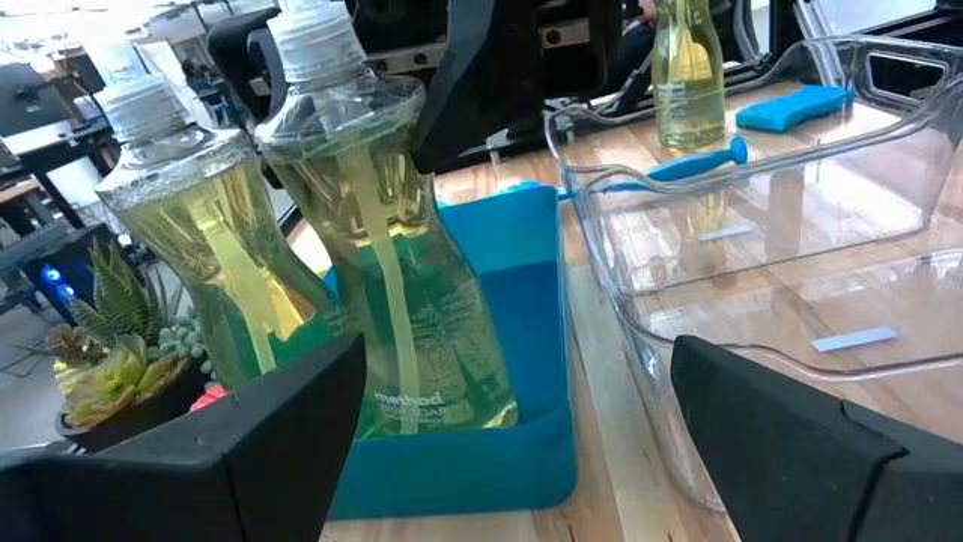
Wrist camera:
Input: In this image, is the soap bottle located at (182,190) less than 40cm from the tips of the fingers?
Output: Yes
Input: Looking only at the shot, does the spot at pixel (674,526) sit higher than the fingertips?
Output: No
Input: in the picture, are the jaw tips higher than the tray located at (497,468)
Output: Yes
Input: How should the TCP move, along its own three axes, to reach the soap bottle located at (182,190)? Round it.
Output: Left by 13cm, then up by 2cm, then forward by 9cm
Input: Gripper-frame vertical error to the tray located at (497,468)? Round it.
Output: Down by 11cm
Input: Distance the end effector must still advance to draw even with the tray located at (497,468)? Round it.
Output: 9cm
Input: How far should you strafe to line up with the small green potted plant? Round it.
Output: Left by 26cm
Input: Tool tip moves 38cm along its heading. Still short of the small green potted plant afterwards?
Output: No
